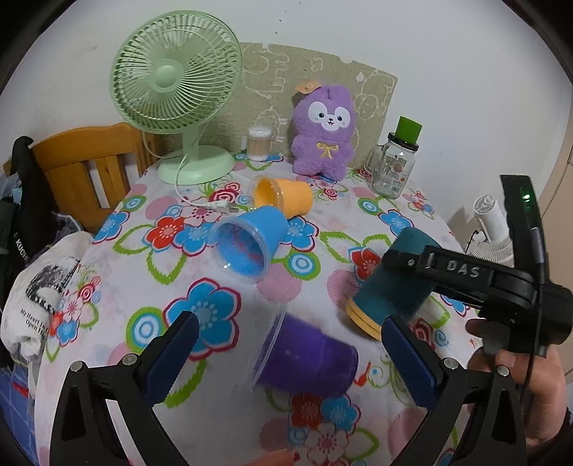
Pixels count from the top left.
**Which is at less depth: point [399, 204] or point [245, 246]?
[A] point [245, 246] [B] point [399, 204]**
[A] point [245, 246]

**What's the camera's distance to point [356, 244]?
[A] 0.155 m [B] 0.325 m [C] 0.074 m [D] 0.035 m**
[B] 0.325 m

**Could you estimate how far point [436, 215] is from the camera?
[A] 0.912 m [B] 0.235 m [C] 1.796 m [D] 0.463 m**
[D] 0.463 m

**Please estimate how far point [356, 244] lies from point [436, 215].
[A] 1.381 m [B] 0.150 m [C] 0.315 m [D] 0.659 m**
[C] 0.315 m

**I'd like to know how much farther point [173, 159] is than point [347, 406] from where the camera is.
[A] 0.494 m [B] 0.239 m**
[B] 0.239 m

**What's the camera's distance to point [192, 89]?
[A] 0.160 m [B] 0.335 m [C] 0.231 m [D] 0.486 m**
[C] 0.231 m

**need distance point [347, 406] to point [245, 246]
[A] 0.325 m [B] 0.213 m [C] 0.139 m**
[B] 0.213 m

